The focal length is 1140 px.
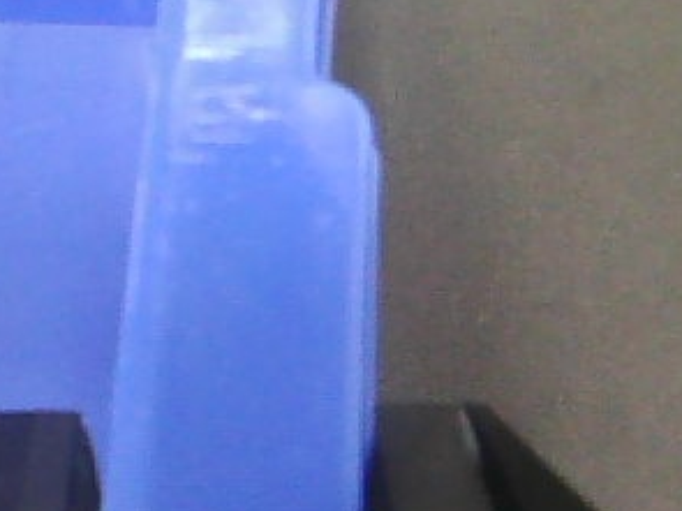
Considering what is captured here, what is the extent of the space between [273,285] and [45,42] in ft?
0.732

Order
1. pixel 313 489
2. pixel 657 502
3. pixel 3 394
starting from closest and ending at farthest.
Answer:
pixel 313 489
pixel 3 394
pixel 657 502

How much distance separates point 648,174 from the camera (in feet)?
1.698

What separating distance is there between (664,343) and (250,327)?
415 millimetres

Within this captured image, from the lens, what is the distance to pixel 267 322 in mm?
97

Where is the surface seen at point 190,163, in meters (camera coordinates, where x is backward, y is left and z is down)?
(-0.100, 0.013, -0.008)

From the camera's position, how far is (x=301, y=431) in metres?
0.097

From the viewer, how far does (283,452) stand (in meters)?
0.097

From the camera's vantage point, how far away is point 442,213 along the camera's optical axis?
507 mm

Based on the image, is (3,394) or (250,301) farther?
(3,394)

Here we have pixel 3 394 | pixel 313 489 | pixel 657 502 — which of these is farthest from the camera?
pixel 657 502

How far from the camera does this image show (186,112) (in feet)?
0.331

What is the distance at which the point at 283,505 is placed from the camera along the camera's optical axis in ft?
0.317

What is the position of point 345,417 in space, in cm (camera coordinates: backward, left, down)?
(-9.8, 0.0, 1.3)

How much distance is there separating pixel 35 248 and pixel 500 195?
27.2 cm

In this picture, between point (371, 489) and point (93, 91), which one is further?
point (93, 91)

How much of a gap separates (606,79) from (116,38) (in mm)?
297

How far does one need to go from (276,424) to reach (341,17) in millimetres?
363

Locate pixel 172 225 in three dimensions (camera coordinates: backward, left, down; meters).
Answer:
(-0.098, 0.015, -0.003)

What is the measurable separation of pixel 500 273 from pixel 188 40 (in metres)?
0.403

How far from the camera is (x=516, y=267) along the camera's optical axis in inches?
19.61

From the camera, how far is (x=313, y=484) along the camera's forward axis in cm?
9.7

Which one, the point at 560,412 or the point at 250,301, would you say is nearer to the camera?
the point at 250,301
